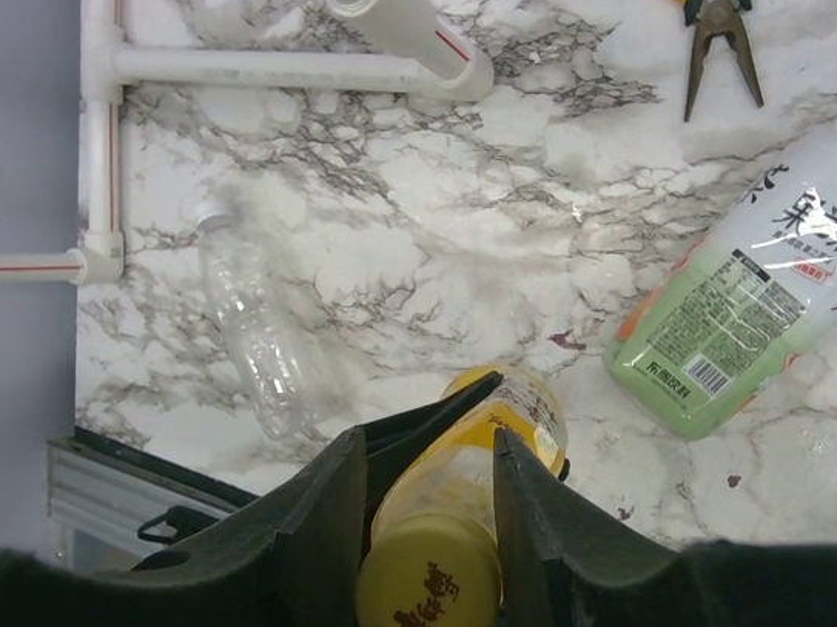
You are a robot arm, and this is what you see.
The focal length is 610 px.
(1) Tell me if the yellow-handled pliers at column 719, row 19 is further right than the fingers.
Solution: yep
(2) Please report the distance between the fingertips and the yellow bottle.
Solution: about 4.0 cm
(3) What is the distance between the camera and the yellow-handled pliers at column 719, row 19?
Solution: about 36.0 cm
